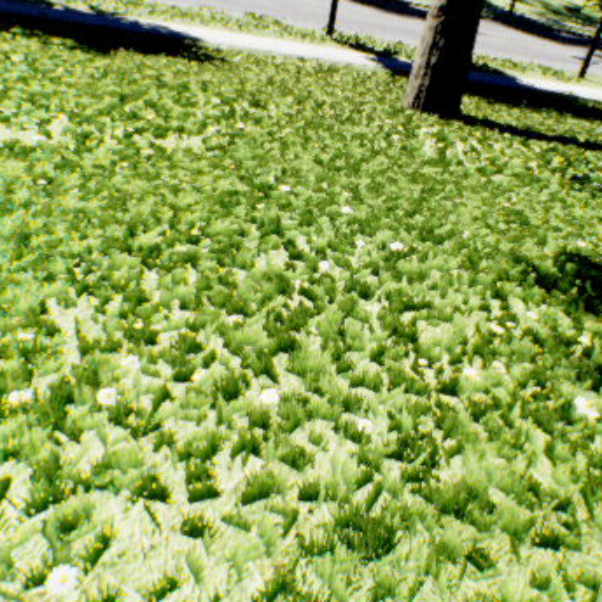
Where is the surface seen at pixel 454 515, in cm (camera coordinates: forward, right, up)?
(182, 49, -65)

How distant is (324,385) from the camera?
219cm

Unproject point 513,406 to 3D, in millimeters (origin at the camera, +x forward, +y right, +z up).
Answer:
(2223, 853, -410)

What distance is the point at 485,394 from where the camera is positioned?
233cm

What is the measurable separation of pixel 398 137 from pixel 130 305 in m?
4.20

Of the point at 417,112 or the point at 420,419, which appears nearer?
the point at 420,419

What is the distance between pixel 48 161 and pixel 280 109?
300 centimetres

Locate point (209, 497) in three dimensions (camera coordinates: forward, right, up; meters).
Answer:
(1.80, -0.26, -0.56)

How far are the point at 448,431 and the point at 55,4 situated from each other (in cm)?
1200

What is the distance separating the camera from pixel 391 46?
13.0 metres

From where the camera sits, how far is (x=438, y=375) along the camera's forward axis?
240 cm

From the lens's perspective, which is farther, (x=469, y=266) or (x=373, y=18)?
(x=373, y=18)

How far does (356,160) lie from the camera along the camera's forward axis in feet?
15.7

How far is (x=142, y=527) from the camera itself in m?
1.71

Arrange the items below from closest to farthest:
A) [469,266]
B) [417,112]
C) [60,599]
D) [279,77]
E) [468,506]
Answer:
[60,599]
[468,506]
[469,266]
[417,112]
[279,77]

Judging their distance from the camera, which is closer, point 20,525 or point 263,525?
point 20,525

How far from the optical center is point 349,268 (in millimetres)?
3103

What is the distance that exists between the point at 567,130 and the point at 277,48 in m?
6.01

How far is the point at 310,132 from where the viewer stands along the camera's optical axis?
5.58 meters

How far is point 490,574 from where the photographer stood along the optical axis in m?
1.66

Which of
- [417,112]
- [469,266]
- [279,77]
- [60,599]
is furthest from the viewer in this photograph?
[279,77]

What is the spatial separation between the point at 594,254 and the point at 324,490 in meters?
2.64

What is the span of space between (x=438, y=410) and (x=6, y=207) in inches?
96.0
